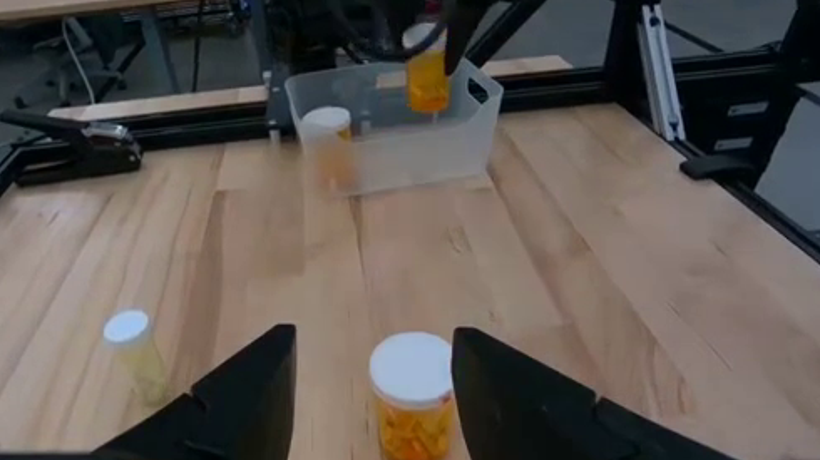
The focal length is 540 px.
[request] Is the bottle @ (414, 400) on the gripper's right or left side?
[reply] Right
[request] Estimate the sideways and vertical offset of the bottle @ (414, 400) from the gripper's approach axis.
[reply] Right 27 millimetres and down 91 millimetres
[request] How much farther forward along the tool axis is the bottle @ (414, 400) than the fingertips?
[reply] About 120 millimetres
